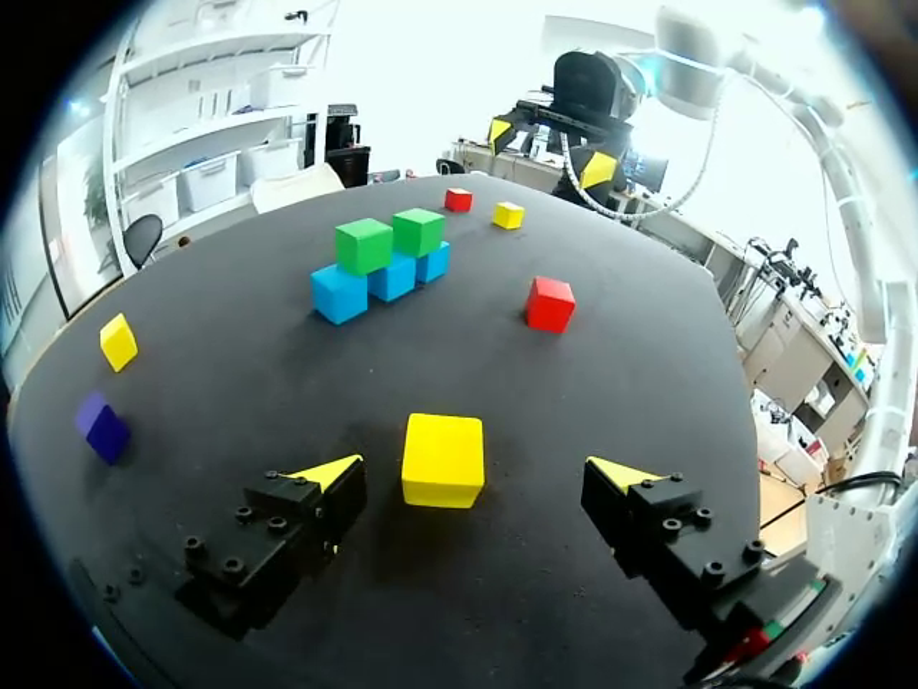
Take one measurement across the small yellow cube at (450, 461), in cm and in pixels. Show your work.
Real size ≈ 3.1 cm
Edge pixels: (402, 459), (484, 464)
Size in the image = √((484 - 402)² + (464 - 459)²) = 82 px
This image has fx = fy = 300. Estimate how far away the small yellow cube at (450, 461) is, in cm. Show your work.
Depth = focal length · real size / size in the image = 300 · 3.1 / 82 = 11.3 cm
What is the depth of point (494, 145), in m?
0.23
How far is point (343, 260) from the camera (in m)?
0.19
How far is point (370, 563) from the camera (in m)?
0.10
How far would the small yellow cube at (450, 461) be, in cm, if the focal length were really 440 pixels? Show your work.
Depth = focal length · real size / size in the image = 440 · 3.1 / 82 = 16.6 cm
